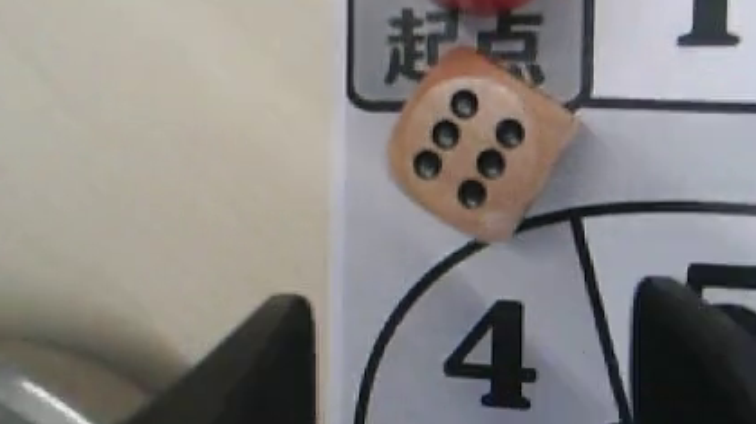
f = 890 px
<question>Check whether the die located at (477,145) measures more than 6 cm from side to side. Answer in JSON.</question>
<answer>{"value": false}</answer>
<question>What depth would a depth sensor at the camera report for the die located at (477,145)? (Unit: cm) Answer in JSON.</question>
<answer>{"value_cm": 16.3}</answer>
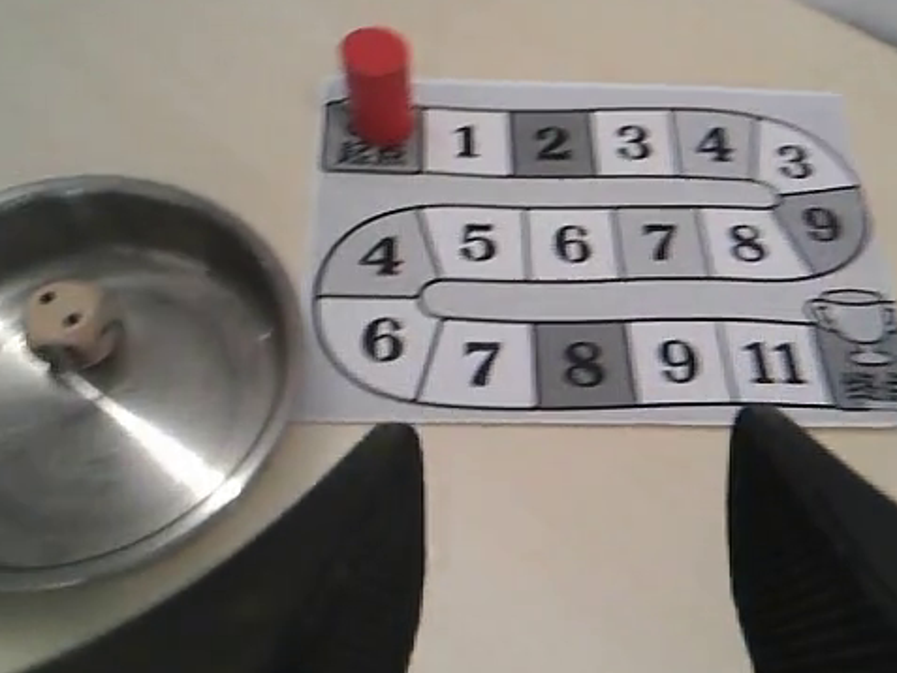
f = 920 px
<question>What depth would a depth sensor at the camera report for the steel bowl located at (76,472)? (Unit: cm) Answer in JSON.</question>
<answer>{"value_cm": 38.0}</answer>
